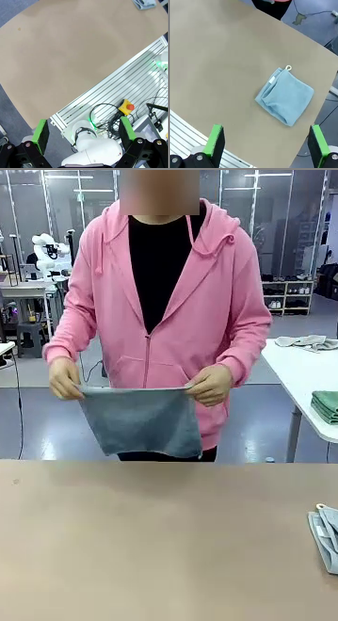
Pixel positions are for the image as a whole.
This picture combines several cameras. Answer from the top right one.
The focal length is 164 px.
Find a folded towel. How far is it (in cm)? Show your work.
Pixel: (285, 101)
Edge pixels: (266, 82), (304, 110)
Span in pixels = sqrt((304 - 266)**2 + (110 - 82)**2) = 47 px
Physical span ~ 18.1 cm
Distance = focal length * physical span / span in pixels = 164 * 18.1 / 47 = 63.2 cm
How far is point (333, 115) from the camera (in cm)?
158.1
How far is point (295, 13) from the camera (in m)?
1.838
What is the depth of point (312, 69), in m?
0.692
